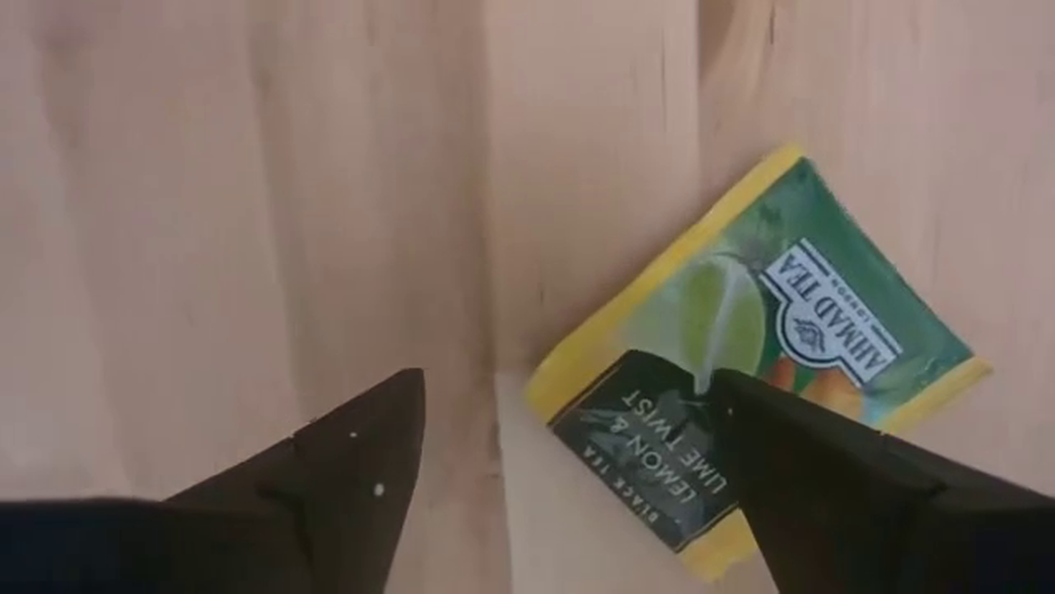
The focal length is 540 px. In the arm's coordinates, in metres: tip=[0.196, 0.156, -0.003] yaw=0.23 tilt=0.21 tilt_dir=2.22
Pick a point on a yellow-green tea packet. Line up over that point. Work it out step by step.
Yellow-green tea packet: at (775, 330)
Spot straight below the gripper: (575, 384)
Error right in the picture ≈ 0.041 m
Error up in the picture ≈ 0.013 m
Picture right, in the arm's axes = (cos(yaw), sin(yaw)) = (cos(0.23), sin(0.23)) = (0.974, 0.228)
Picture up, in the arm's axes = (-sin(yaw), cos(yaw)) = (-0.228, 0.974)
Move = error right · picture right + error up · picture up = 0.041 · (0.974, 0.228) + 0.013 · (-0.228, 0.974) = (0.037, 0.022) m
Target = tip + move = (0.196, 0.156) + (0.037, 0.022) = (0.233, 0.178) m
Distance to move = √(0.037² + 0.022²) = 0.043 m
Already lined up (within 0.02 m)? 0.043 ≥ 0.02, so no
